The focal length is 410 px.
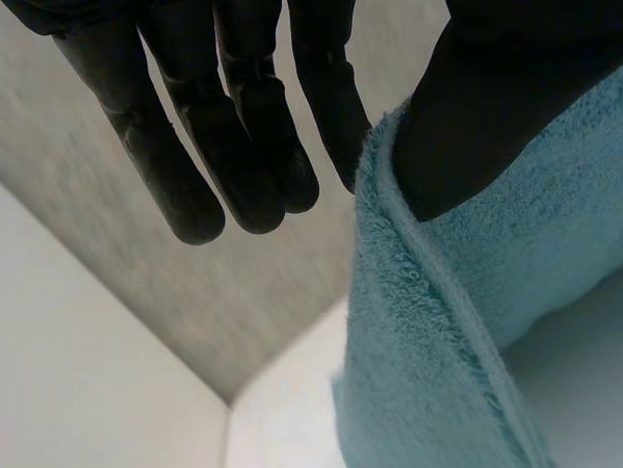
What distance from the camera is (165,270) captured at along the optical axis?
2.118 feet

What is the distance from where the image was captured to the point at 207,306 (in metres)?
0.661

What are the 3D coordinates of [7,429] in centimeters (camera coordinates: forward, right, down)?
(34.8, -26.5, 17.1)

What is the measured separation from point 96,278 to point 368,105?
506mm

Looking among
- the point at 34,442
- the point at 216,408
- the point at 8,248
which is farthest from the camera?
the point at 216,408

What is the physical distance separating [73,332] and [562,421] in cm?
51.6

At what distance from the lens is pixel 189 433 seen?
0.524 meters

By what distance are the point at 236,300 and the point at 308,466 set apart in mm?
314

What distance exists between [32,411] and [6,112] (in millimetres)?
445

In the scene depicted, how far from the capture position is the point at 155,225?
2.083ft

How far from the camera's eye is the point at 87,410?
43.1 cm

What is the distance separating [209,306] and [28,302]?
25.5 centimetres

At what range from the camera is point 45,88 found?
1.941 ft

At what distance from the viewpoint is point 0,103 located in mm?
586

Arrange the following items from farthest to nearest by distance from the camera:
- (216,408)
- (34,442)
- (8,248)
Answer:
1. (216,408)
2. (8,248)
3. (34,442)

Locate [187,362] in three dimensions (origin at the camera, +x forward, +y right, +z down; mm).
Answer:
(667, -204, 212)

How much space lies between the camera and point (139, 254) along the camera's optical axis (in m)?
0.638

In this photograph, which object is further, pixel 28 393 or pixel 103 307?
pixel 103 307

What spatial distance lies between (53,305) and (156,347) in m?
0.168

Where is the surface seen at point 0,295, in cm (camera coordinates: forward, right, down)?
(44.5, -34.7, 6.9)

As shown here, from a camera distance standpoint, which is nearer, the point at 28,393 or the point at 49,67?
the point at 28,393

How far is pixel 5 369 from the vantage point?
15.17 inches

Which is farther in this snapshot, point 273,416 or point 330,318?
point 330,318
